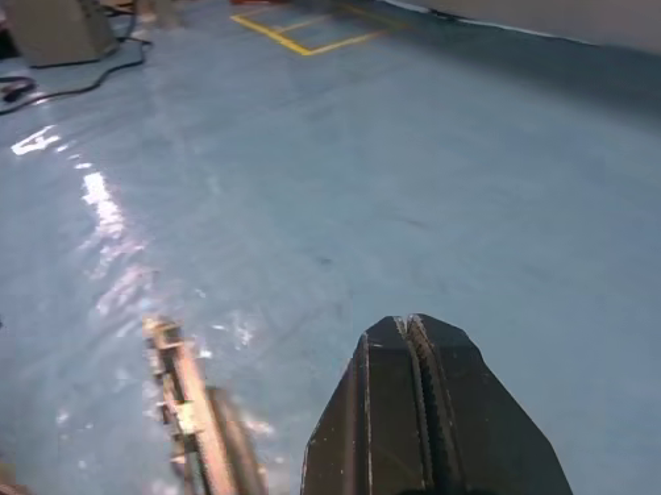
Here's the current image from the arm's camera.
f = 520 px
**Question:** Now find how far the surface at [337, 257] is from the surface at [373, 337].
**Answer:** About 0.251 m apart.

**Question:** Now find how far the surface at [1, 489] is from the surface at [302, 257].
**Answer:** About 0.205 m apart.

**Question:** Now find how far the surface at [339, 474] is from the surface at [465, 402].
**Answer:** About 0.020 m apart.

**Question:** Tell me the distance from the camera to the surface at [465, 402].
**Answer:** It's 0.069 m away.

**Question:** I need to know: is the surface at [373, 337] over 0.15 m from the camera?
**Answer:** No.

